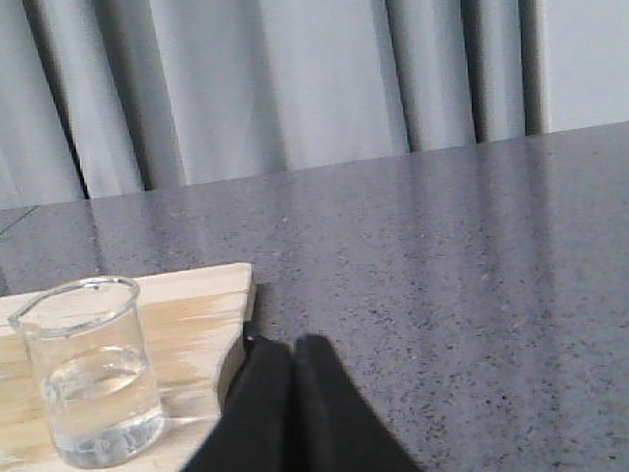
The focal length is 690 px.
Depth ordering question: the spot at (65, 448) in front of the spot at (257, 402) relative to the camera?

no

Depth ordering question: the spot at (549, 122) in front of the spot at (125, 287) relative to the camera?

no

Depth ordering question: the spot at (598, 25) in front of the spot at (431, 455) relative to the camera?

no

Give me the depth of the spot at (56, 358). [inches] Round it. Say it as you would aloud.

ten inches

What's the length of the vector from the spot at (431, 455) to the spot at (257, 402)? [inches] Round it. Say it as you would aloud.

eight inches

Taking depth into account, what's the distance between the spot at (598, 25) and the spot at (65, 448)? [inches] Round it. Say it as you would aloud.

twenty-five inches

